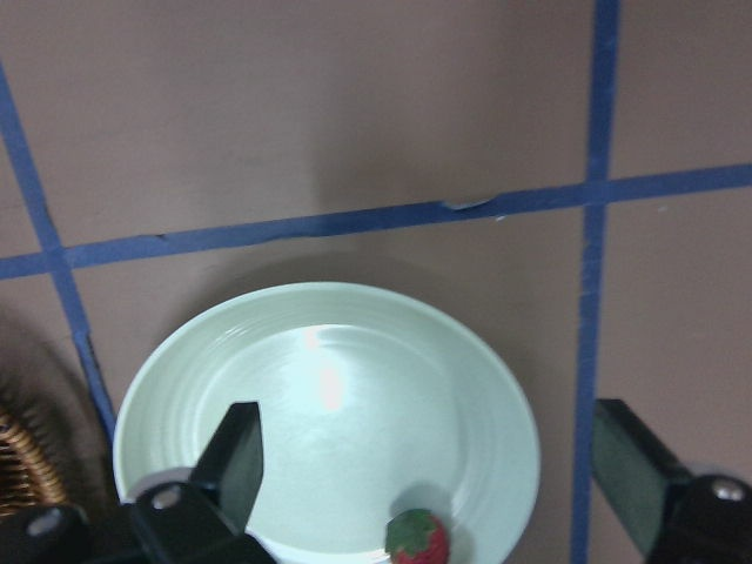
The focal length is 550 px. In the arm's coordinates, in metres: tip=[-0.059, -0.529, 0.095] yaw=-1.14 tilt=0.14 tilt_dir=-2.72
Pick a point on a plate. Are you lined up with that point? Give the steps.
Plate: pixel (393, 411)
Spot straight below the gripper: (416, 315)
Error right in the picture ≈ -0.011 m
Error up in the picture ≈ -0.057 m
Picture right, in the arm's axes = (cos(yaw), sin(yaw)) = (cos(-1.14), sin(-1.14)) = (0.418, -0.909)
Picture up, in the arm's axes = (-sin(yaw), cos(yaw)) = (0.909, 0.418)
Move = error right · picture right + error up · picture up = -0.011 · (0.418, -0.909) + (-0.057) · (0.909, 0.418) = (-0.056, -0.014) m
Target = tip + move = (-0.059, -0.529) + (-0.056, -0.014) = (-0.115, -0.543) m
Distance to move = √((-0.056)² + (-0.014)²) = 0.058 m
Lined up (within 0.02 m)? 0.058 ≥ 0.02, so no
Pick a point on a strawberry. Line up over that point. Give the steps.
Strawberry: pixel (416, 535)
Spot straight below the gripper: (416, 315)
Error right in the picture ≈ -0.001 m
Error up in the picture ≈ -0.116 m
Picture right, in the arm's axes = (cos(yaw), sin(yaw)) = (cos(-1.14), sin(-1.14)) = (0.418, -0.909)
Picture up, in the arm's axes = (-sin(yaw), cos(yaw)) = (0.909, 0.418)
Move = error right · picture right + error up · picture up = -0.001 · (0.418, -0.909) + (-0.116) · (0.909, 0.418) = (-0.106, -0.048) m
Target = tip + move = (-0.059, -0.529) + (-0.106, -0.048) = (-0.165, -0.577) m
Distance to move = √((-0.106)² + (-0.048)²) = 0.116 m
Lined up before moving (within 0.02 m)? 0.116 ≥ 0.02, so no
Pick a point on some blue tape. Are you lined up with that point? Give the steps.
Blue tape: pixel (27, 176)
Spot straight below the gripper: (416, 315)
Error right in the picture ≈ -0.163 m
Error up in the picture ≈ 0.057 m
Picture right, in the arm's axes = (cos(yaw), sin(yaw)) = (cos(-1.14), sin(-1.14)) = (0.418, -0.909)
Picture up, in the arm's axes = (-sin(yaw), cos(yaw)) = (0.909, 0.418)
Move = error right · picture right + error up · picture up = -0.163 · (0.418, -0.909) + 0.057 · (0.909, 0.418) = (-0.016, 0.172) m
Target = tip + move = (-0.059, -0.529) + (-0.016, 0.172) = (-0.075, -0.357) m
Distance to move = √((-0.016)² + 0.172²) = 0.173 m
Lined up (within 0.02 m)? 0.173 ≥ 0.02, so no
